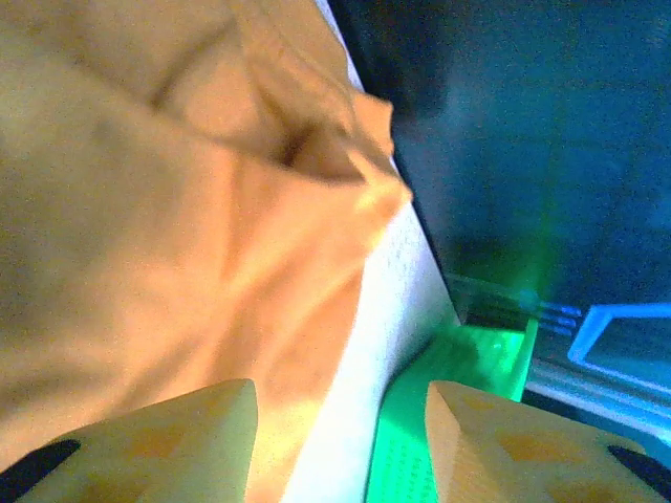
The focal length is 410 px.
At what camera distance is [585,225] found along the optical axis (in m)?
0.253

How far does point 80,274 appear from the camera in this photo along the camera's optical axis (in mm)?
106

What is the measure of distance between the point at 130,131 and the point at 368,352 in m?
0.231

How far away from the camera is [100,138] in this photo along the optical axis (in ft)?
0.336

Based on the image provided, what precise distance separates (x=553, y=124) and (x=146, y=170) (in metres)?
0.176

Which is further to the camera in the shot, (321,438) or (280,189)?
(321,438)

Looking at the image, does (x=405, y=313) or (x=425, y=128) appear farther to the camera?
(x=405, y=313)

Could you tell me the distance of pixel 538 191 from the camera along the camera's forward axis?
0.239m

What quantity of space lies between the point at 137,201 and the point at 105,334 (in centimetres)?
3.9

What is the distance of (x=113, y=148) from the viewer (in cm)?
10.6

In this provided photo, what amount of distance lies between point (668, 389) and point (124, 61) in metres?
0.624

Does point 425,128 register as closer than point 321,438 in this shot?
Yes

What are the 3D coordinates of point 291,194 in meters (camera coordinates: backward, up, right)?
(-0.137, 0.019, -0.015)

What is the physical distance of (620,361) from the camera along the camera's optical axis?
464mm

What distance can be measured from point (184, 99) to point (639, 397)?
25.89 inches

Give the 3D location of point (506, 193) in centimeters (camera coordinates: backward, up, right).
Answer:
(-25.3, 3.6, 10.7)

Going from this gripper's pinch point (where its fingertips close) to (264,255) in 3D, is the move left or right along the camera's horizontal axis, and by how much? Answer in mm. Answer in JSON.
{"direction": "left", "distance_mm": 26}

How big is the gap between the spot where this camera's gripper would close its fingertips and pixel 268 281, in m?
0.068

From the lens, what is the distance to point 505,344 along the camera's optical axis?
1.361 feet

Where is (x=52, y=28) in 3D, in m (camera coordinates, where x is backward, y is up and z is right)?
(-0.089, 0.049, -0.062)

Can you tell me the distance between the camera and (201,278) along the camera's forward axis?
13.6 centimetres

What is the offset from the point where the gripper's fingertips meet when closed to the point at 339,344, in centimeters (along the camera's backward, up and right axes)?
(-11.0, -1.2, 0.1)

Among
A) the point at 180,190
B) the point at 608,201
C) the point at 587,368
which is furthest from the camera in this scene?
the point at 587,368

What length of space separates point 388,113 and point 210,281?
12.7 cm

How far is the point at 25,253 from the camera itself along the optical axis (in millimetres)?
94

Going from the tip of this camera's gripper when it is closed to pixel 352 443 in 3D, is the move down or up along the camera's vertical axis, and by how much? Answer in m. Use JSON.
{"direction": "down", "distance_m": 0.115}

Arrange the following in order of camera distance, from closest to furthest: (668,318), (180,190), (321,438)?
(180,190) < (321,438) < (668,318)
